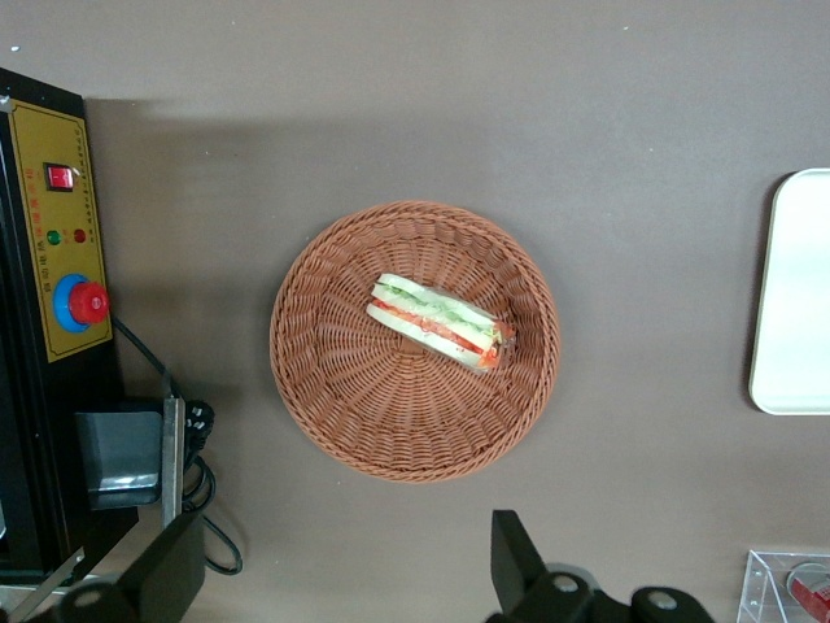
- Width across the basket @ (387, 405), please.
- 29.2 centimetres.
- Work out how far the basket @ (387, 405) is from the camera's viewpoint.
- 56.3 centimetres.
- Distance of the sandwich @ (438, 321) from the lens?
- 45.7 centimetres.
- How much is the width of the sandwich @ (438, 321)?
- 5.0 centimetres.
